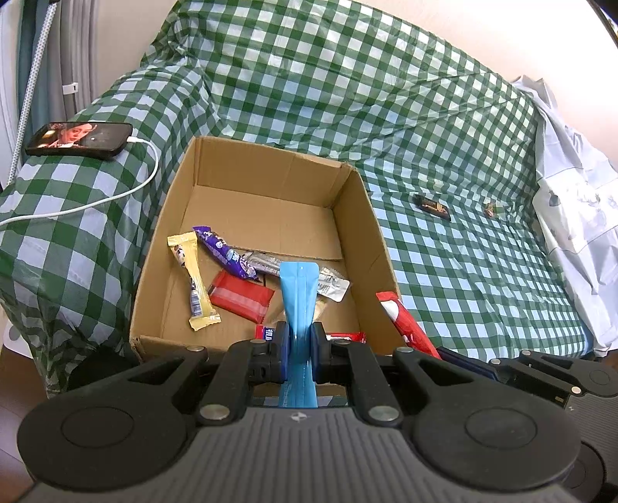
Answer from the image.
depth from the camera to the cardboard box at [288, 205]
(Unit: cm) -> Looks like 52.9 cm.
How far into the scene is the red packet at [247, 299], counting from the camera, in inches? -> Depth: 14.5 in.
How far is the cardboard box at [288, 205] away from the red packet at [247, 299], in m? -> It comes to 0.226 m.
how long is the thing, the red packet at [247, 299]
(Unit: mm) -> Around 81 mm, longest side.
